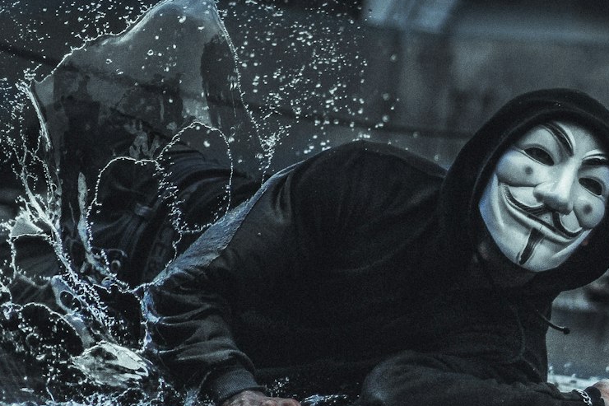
Distance of the man at (349, 251) from the lens? Use m. Format: JSON
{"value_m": 2.21}
Camera distance of the white mask? Use m. Format: JSON
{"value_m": 2.14}
Camera-to-point at (49, 270) range? Use m. Format: JSON
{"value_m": 2.54}
distance from camera to the hood? Use m. Format: JSON
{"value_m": 2.16}
Is the point at (481, 298) set back farther from the camera than the point at (57, 105)? Format: JSON
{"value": false}
Estimate how far from the lens the point at (499, 213) is. Use m. Format: JSON
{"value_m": 2.15}
The man at (349, 251) from the white mask at (546, 194), distance? Use m. Format: JSON
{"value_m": 0.27}
